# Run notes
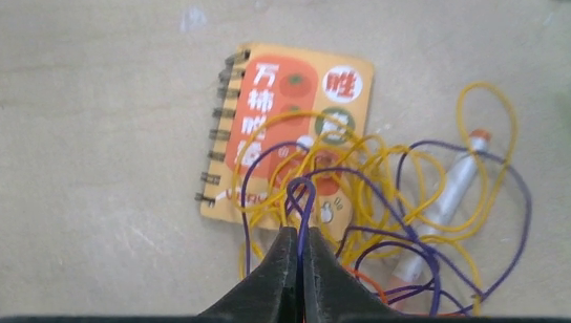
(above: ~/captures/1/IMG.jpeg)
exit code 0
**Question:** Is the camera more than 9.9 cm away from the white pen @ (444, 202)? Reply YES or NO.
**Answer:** YES

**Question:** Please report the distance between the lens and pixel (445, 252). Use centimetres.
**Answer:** 23.5 cm

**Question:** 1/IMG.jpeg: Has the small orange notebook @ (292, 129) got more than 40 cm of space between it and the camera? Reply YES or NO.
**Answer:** NO

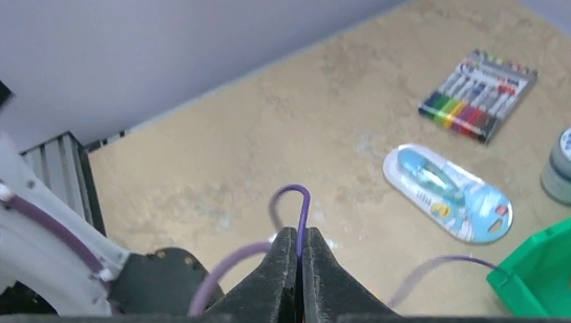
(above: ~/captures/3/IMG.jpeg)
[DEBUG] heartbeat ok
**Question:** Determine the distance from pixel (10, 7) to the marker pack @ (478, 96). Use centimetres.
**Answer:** 60.2 cm

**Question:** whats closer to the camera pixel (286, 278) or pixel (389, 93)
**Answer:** Pixel (286, 278)

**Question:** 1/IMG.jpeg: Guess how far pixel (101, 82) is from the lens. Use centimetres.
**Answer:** 28.7 cm

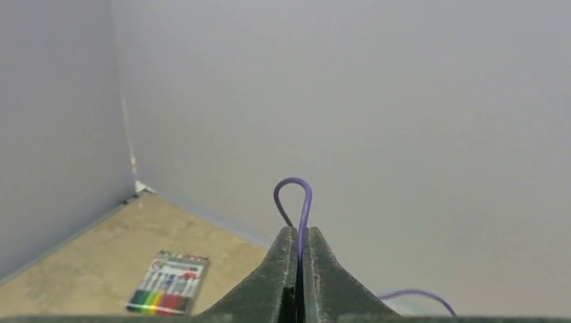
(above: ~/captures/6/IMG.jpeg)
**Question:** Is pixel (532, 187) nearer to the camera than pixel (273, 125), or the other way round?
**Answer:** Pixel (532, 187)

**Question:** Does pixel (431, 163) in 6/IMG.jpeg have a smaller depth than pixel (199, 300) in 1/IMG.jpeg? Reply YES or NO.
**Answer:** NO

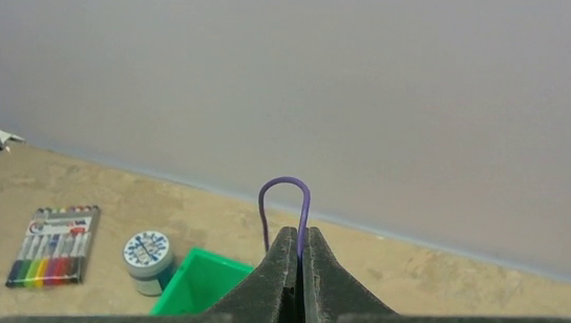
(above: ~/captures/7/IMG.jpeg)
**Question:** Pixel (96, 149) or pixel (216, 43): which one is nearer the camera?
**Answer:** Pixel (216, 43)

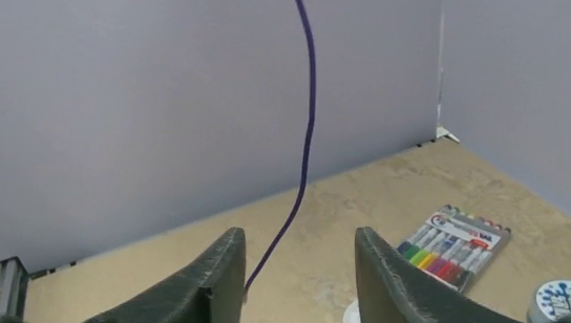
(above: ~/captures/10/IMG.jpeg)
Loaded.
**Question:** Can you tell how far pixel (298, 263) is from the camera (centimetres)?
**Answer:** 59.1 cm

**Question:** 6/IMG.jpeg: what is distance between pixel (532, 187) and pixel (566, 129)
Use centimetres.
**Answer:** 8.8 cm

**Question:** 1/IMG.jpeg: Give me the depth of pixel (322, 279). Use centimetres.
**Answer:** 9.5 cm

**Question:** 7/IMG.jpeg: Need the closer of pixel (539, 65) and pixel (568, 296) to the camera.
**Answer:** Pixel (539, 65)

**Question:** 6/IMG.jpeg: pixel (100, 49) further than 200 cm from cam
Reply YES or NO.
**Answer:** NO

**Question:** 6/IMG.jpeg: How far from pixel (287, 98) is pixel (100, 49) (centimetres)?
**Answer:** 38.9 cm

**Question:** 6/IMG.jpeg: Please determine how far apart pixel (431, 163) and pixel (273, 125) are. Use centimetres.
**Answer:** 26.6 cm

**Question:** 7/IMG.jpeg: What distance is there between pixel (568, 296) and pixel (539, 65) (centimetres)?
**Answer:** 35.9 cm

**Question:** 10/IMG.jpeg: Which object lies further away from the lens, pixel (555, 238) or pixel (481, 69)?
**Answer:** Pixel (481, 69)

